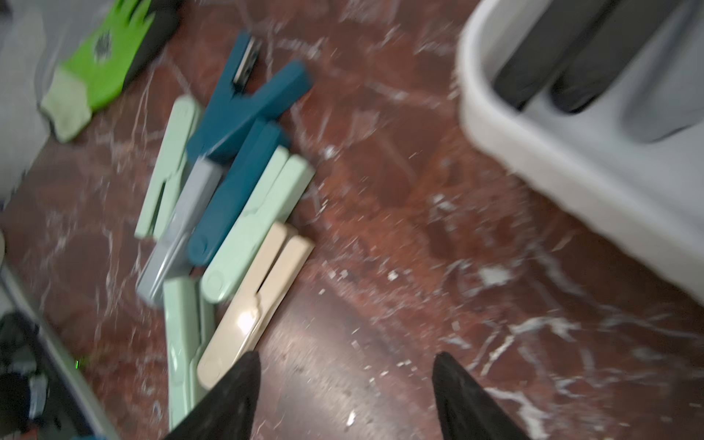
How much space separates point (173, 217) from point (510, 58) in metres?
0.309

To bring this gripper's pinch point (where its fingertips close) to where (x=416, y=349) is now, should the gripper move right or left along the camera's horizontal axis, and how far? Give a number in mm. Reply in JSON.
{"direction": "right", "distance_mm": 58}

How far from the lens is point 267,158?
229mm

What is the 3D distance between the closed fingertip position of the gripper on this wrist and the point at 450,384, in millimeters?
37

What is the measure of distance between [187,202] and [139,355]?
0.167m

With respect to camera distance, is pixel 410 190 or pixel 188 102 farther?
pixel 188 102

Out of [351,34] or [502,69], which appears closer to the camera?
[502,69]

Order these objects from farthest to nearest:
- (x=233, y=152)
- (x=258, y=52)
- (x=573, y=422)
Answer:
(x=258, y=52) → (x=233, y=152) → (x=573, y=422)

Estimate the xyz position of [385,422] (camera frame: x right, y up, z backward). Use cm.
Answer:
(3.4, -14.9, -19.6)

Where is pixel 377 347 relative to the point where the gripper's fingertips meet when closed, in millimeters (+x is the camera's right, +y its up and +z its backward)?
(28, -47, -110)

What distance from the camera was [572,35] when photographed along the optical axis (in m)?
0.174

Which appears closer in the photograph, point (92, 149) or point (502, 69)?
point (502, 69)

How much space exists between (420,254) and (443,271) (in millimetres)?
22

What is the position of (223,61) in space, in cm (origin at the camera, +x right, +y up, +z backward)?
(-14.0, 17.5, -28.8)

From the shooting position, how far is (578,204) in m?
0.160

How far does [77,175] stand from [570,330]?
54.4 cm

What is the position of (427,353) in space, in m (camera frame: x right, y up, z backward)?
(0.067, -0.097, -0.196)

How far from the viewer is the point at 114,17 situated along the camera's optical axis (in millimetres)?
316

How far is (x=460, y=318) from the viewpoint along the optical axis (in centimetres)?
19.4

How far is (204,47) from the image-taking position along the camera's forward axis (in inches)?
11.77

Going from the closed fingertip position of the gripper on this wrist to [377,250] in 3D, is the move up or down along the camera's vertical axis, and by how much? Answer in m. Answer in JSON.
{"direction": "up", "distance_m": 0.027}

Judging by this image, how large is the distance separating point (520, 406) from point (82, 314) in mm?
446

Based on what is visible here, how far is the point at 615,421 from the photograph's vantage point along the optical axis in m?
0.164

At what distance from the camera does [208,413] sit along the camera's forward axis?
0.212ft

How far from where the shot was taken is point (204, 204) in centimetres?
23.5

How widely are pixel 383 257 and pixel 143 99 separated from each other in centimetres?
34.9

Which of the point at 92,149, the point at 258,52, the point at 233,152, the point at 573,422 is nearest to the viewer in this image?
the point at 573,422
